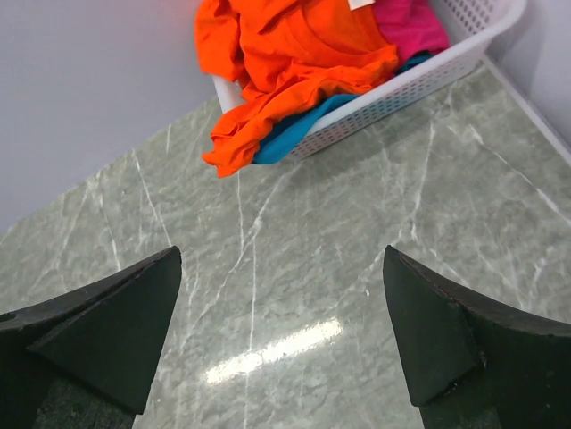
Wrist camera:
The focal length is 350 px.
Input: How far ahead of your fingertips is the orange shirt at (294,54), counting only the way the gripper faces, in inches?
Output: That'd be 13.7in.
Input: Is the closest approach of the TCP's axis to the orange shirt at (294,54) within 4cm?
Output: no
